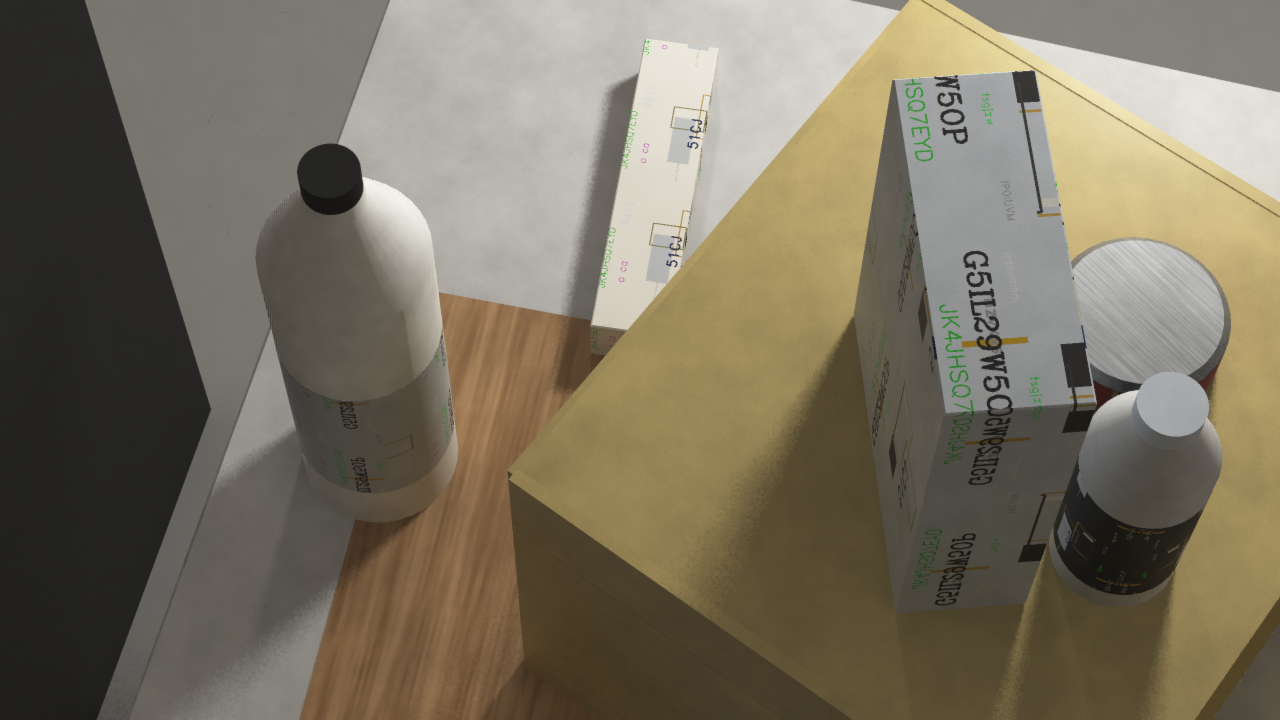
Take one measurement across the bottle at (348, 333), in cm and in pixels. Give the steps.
Physical size ≈ 8.5 cm
Endpoints: (275, 343), (441, 322)
Size in the image = √((441 − 275)² + (343 − 322)²) = 167 px
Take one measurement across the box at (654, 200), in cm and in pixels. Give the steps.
Physical size ≈ 4.6 cm
Endpoints: (616, 193), (693, 208)
Size in the image = √((693 − 616)² + (208 − 193)²) = 78 px
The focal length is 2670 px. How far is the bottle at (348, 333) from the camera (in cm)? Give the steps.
Depth = focal length × physical size / size in the image = 2670 × 8.5 / 167 = 135.9 cm
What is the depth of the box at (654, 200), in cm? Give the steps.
Depth = focal length × physical size / size in the image = 2670 × 4.6 / 78 = 157.5 cm
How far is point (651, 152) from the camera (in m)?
1.58
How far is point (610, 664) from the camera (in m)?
1.37
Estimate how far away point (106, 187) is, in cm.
208.2
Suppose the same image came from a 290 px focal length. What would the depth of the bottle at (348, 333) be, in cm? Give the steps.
Depth = focal length × physical size / size in the image = 290 × 8.5 / 167 = 14.8 cm
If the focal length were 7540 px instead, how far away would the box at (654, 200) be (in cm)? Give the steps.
Depth = focal length × physical size / size in the image = 7540 × 4.6 / 78 = 444.7 cm
